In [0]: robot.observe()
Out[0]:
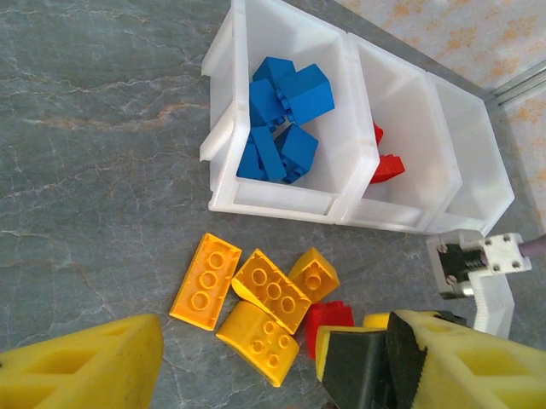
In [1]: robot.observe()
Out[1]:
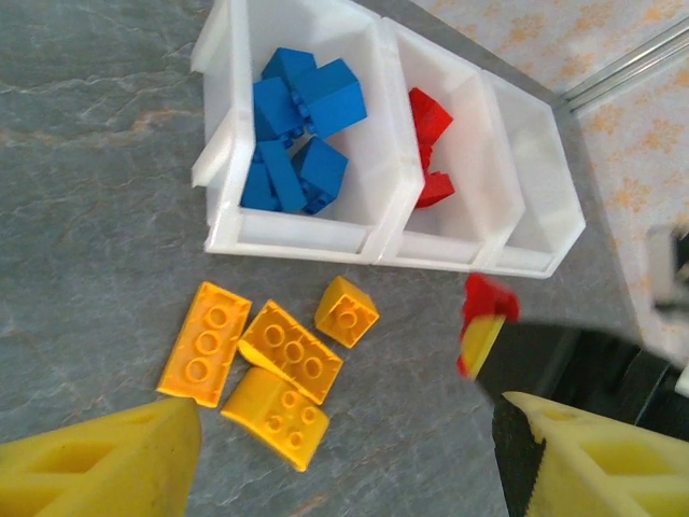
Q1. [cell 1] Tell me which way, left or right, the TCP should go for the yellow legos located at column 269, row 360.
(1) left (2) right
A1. 1

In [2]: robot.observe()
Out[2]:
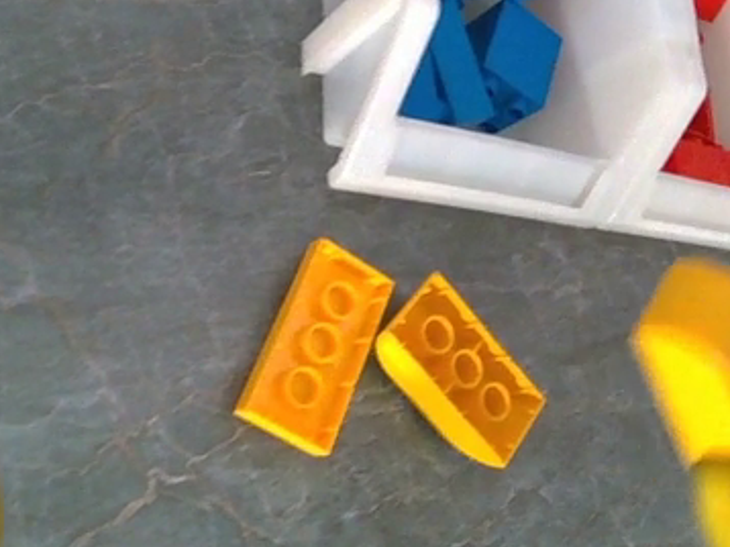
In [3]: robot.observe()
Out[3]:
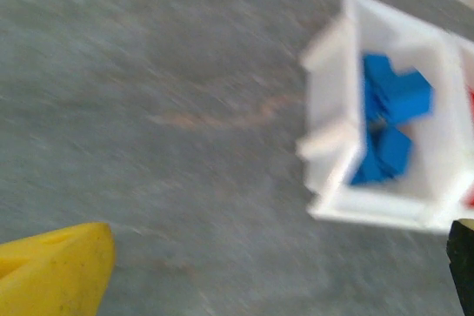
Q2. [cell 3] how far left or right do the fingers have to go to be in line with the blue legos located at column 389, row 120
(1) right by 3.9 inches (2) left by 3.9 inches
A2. 1

